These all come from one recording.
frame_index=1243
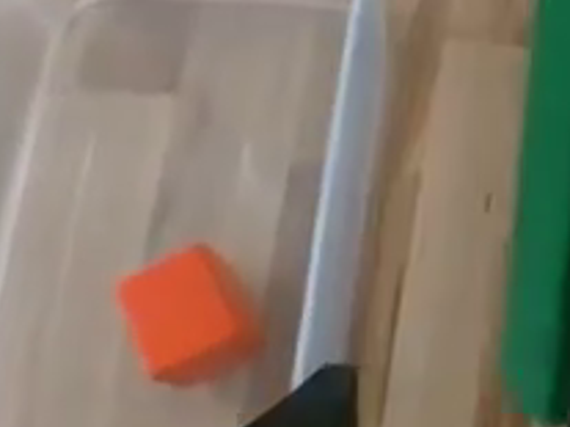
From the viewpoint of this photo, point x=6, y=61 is 33.5 cm away.
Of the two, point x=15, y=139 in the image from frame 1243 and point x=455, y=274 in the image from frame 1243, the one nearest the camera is point x=455, y=274 in the image from frame 1243.
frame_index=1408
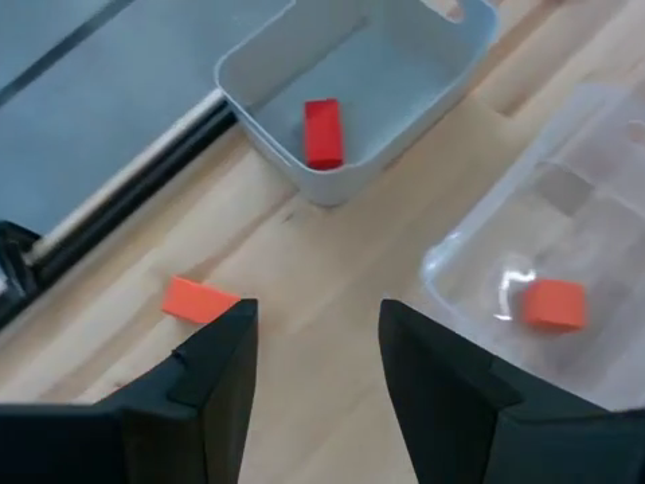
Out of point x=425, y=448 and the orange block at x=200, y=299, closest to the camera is point x=425, y=448.
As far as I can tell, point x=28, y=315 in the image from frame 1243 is 30.6 cm from the camera.
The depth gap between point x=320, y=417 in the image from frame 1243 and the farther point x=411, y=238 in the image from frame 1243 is 19.3 cm.
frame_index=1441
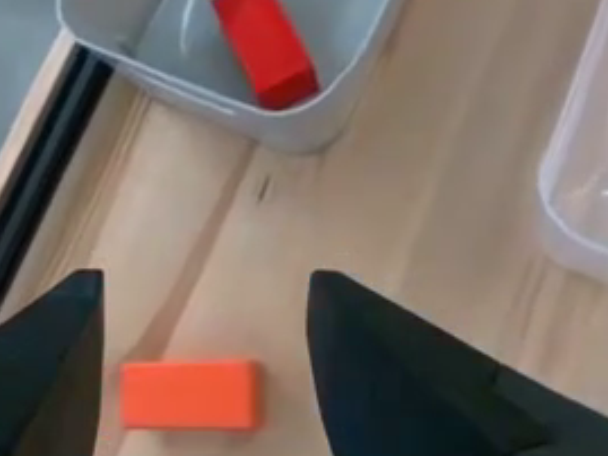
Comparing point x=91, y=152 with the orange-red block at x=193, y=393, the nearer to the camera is the orange-red block at x=193, y=393.
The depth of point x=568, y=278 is 34.7 cm.
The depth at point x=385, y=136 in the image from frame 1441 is 36.9 cm.
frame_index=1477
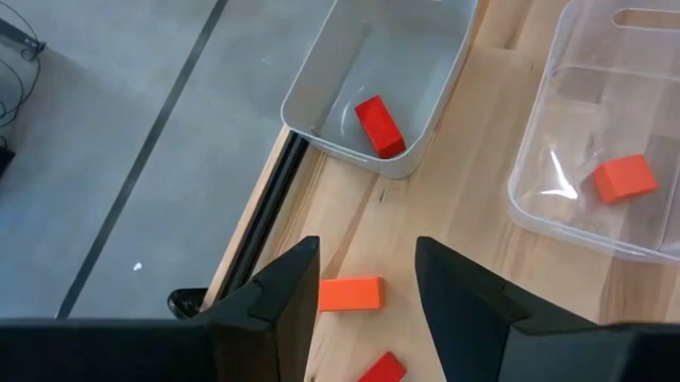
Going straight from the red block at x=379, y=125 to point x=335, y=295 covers 17.6 cm.
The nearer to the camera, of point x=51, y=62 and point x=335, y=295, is point x=335, y=295.
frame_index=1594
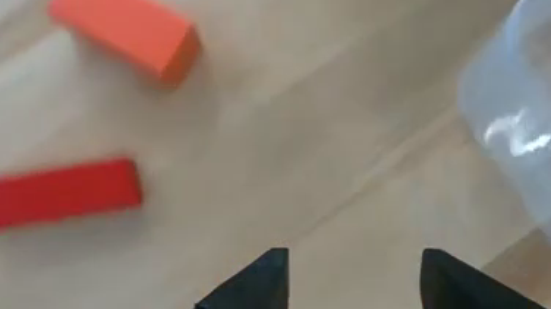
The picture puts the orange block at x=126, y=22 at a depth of 22.7 cm.
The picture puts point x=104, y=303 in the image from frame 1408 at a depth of 36.2 cm.
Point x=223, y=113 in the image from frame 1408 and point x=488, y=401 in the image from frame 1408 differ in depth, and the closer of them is point x=488, y=401 in the image from frame 1408.
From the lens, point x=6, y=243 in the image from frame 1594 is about 24.6 cm away.
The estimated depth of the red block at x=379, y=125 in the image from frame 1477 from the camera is 35.6 cm.
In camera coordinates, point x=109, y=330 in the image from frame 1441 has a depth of 36.7 cm.
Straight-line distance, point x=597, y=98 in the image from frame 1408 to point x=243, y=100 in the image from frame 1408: 31.1 cm.
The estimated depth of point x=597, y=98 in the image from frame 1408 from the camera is 40.0 cm.
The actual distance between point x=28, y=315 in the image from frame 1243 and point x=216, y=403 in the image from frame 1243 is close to 7.2 cm.
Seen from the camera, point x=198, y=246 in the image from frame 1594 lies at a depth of 24.3 cm.
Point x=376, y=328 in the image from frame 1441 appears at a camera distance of 8.9 cm.
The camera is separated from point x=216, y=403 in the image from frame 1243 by 28.1 cm.
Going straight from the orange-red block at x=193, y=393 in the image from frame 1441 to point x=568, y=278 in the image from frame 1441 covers 17.0 cm.
